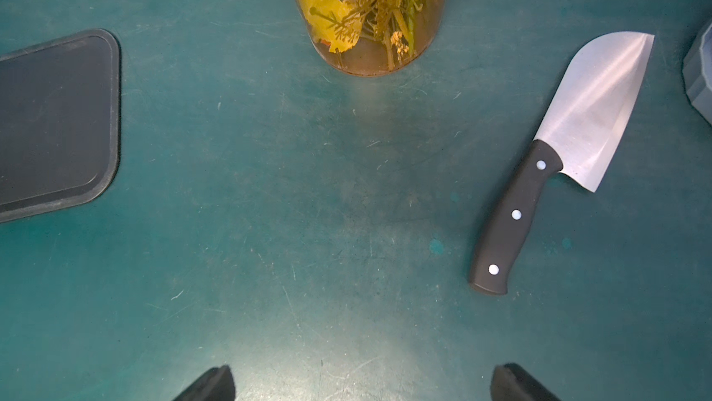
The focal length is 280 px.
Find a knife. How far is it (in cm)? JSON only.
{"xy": [583, 124], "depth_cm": 25.6}
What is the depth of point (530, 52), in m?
0.28
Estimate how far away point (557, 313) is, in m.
0.24
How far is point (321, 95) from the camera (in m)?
0.30
